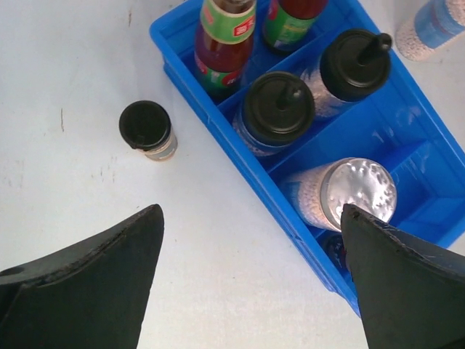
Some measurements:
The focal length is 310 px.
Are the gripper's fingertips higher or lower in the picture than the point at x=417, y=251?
higher
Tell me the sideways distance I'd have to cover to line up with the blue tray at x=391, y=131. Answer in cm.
17.4 centimeters to the right
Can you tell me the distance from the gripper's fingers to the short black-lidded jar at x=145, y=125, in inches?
5.8 inches
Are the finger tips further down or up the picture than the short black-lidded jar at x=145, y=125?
down
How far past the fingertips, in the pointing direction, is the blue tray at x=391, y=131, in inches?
8.3 inches
